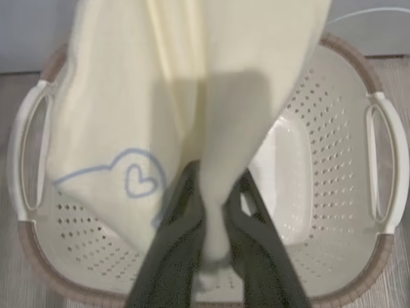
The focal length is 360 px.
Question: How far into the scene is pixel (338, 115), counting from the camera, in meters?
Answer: 0.339 meters

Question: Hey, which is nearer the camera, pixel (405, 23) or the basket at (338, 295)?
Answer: The basket at (338, 295)

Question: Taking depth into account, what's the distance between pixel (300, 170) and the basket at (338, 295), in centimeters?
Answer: 17.4 centimeters

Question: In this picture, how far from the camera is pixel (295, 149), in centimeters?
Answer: 42.9 centimeters

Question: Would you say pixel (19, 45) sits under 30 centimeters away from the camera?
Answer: No

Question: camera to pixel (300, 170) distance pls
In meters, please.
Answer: 0.421 meters

